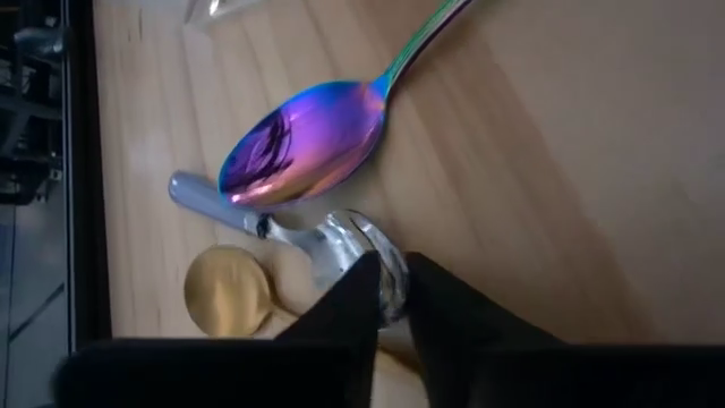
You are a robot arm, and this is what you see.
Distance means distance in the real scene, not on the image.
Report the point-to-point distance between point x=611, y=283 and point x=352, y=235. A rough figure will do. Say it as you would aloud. seven centimetres
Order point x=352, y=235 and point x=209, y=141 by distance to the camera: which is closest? point x=352, y=235
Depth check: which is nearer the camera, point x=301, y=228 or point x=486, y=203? point x=486, y=203
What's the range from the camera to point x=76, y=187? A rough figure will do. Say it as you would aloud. twenty-seven centimetres
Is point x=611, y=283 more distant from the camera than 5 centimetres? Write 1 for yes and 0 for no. 1
